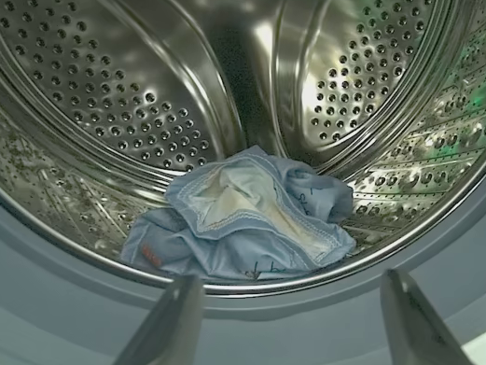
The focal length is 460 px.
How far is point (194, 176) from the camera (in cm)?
31.1
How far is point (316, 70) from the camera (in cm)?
45.1
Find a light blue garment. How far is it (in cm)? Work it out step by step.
Pixel: (249, 228)
Opposite edges: (234, 156), (238, 280)
Span in the image = sqrt((238 - 234)^2 + (280 - 156)^2) = 124 px
True span: about 8.0 cm
Depth = focal length * true span / span in the image = 460 * 8.0 / 124 = 29.7 cm
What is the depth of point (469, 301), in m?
0.213
